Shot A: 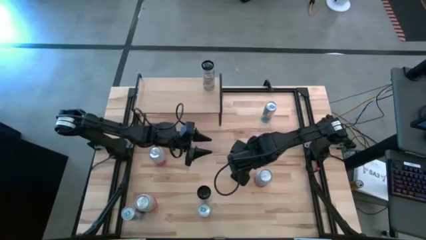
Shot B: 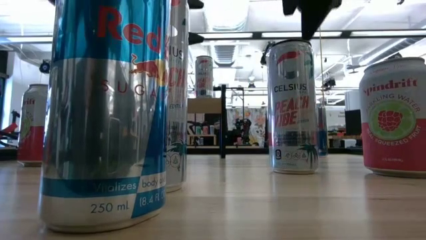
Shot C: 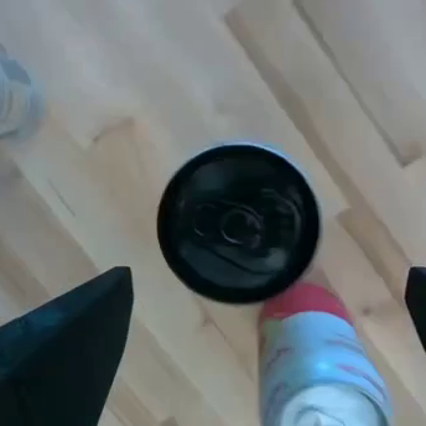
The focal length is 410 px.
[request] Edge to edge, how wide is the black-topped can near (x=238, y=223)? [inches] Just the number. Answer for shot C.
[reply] 2.1
